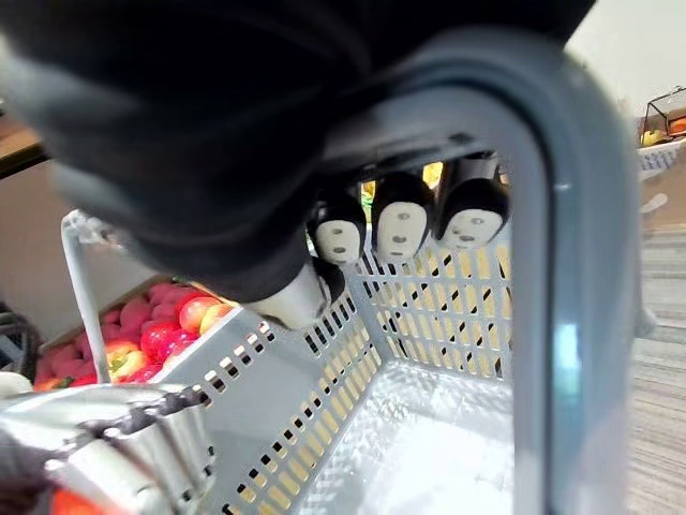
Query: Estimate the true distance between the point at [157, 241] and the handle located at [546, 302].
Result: 7.2 cm.
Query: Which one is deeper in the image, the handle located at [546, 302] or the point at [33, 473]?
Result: The point at [33, 473].
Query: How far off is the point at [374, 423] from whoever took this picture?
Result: 34.3 cm.
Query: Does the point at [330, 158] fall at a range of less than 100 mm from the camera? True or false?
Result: True.
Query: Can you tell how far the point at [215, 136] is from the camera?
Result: 5.0 cm.
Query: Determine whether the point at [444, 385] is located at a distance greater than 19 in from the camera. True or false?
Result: False.
